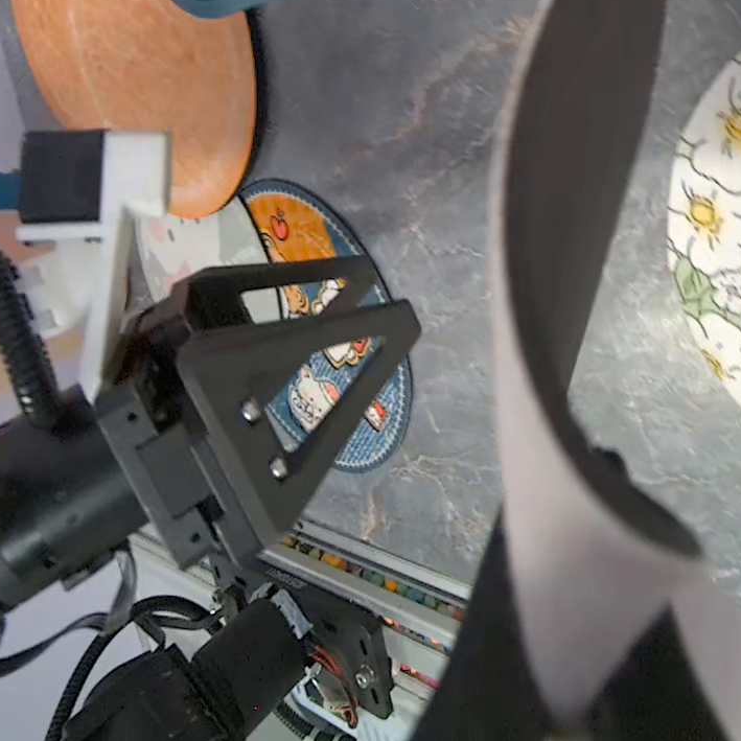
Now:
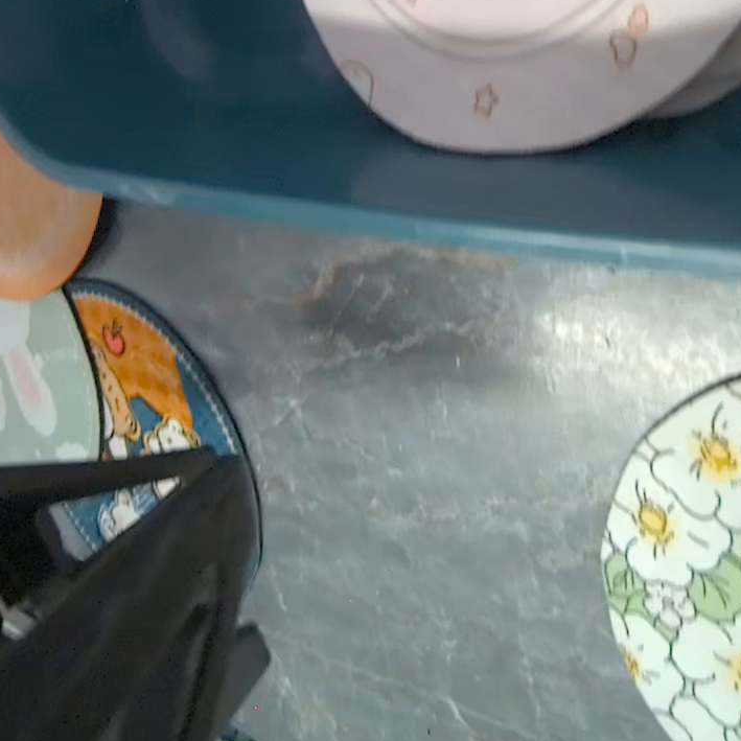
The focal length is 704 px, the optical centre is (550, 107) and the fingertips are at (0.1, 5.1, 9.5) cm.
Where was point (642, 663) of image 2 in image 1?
[724, 361]
